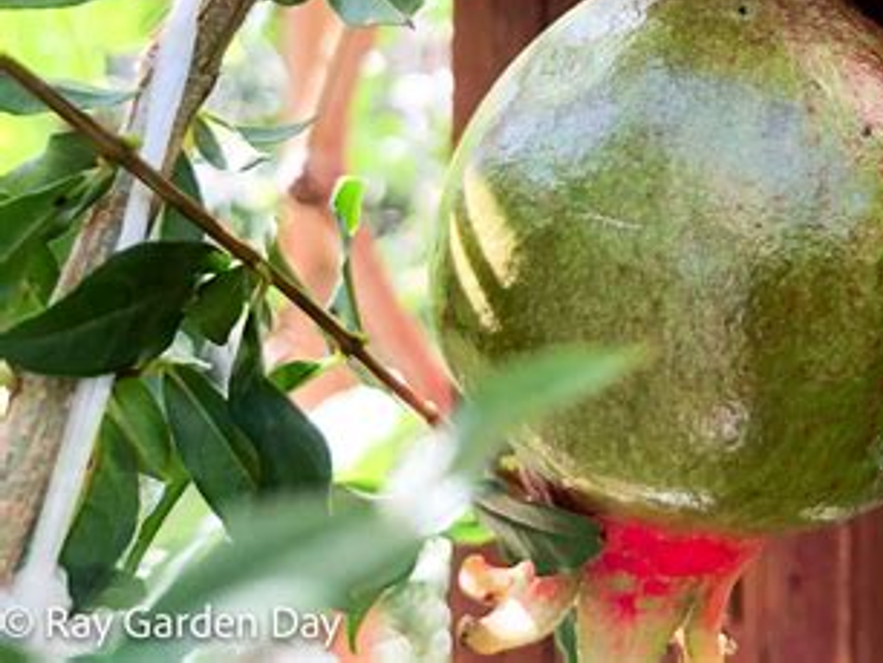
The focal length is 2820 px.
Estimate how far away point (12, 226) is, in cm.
41.8
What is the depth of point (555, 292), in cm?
43.1
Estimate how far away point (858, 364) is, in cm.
43.4
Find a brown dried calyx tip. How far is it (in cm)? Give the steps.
Pixel: (512, 603)
Opposite edges: (463, 618), (578, 589)
Apparent span = sqrt((578 - 463)^2 + (618 - 589)^2) = 119 px
Actual span: about 2.0 cm
Distance from the camera = focal length * actual span / apparent span = 2820 * 2.0 / 119 = 47.4 cm
